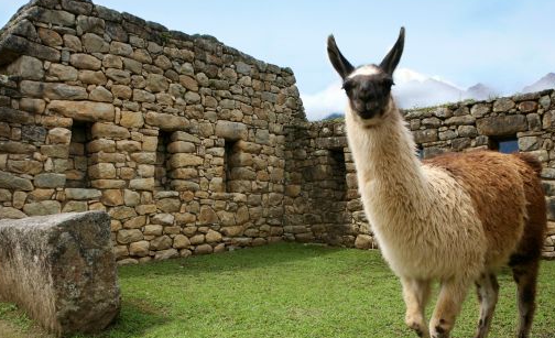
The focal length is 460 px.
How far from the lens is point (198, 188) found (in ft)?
28.9

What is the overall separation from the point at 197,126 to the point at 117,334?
210 inches

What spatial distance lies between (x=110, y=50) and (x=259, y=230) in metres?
4.71

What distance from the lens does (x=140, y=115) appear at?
7.93 m

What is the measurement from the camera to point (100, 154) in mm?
7356

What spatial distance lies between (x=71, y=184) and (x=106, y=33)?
254cm

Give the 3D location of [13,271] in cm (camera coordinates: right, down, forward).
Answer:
(-280, 109, 487)

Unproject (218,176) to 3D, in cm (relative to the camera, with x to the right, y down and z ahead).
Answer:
(-119, 16, 922)

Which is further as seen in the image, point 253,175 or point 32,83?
point 253,175

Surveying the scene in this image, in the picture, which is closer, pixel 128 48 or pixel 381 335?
pixel 381 335

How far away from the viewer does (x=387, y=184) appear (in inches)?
109

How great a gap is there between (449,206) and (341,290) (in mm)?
3074

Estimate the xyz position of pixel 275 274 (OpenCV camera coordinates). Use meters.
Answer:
(-0.02, 1.57, 6.78)

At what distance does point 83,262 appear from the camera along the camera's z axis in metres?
4.02

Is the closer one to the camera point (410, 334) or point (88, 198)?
point (410, 334)

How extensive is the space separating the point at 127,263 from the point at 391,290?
4355mm

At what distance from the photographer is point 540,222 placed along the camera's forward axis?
3.44m

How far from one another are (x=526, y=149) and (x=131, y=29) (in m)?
6.95

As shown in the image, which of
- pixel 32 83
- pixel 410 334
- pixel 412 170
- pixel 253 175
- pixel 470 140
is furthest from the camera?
pixel 253 175

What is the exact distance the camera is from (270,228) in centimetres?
1023

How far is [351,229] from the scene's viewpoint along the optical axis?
9605mm

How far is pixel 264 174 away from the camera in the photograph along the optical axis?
33.5 feet

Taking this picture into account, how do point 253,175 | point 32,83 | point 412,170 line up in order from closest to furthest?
1. point 412,170
2. point 32,83
3. point 253,175
